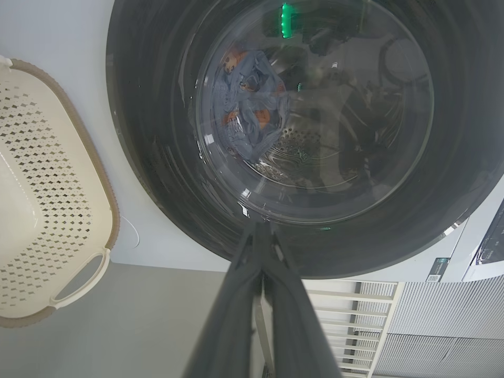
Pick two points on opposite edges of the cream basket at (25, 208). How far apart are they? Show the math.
True size ~ 30.3 cm
Edge pixels: (25, 63), (25, 325)
Apparent size = 325 - 63 = 262 px
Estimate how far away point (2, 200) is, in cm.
37.0
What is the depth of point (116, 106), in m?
0.299
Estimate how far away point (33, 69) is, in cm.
29.4
